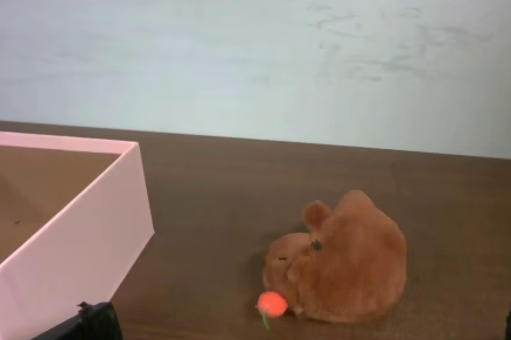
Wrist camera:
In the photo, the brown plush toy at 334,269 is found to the right of the gripper.
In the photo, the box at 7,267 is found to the left of the gripper.
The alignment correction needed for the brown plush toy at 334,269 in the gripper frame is 2.2 centimetres to the right and 10.1 centimetres down.
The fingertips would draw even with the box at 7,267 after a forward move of 9.0 centimetres.
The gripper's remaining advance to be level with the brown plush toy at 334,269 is 15.5 centimetres.
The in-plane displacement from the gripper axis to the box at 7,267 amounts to 15.8 centimetres to the left and 5.2 centimetres down.
